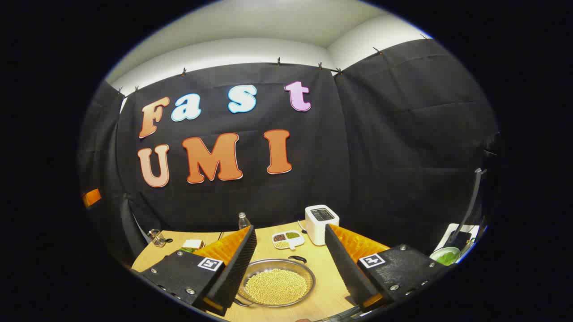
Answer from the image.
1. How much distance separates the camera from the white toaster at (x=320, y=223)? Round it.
The camera is 22 in from the white toaster at (x=320, y=223).
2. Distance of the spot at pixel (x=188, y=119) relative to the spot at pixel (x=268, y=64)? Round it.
The distance is about 31 in.
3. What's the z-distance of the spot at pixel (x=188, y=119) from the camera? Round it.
It's 28 in away.
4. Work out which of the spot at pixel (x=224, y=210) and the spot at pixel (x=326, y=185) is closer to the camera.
It looks like the spot at pixel (x=224, y=210) is nearer.
